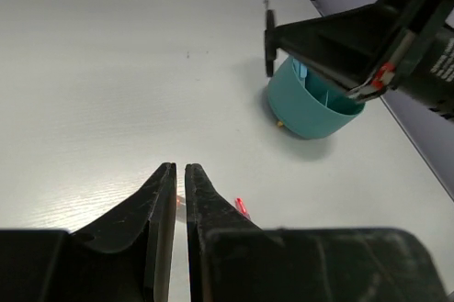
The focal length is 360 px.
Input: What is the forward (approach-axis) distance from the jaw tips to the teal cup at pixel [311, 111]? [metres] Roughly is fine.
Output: Roughly 0.28m ahead of the tips.
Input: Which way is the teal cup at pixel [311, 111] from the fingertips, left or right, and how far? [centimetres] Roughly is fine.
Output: About 19cm right, I think.
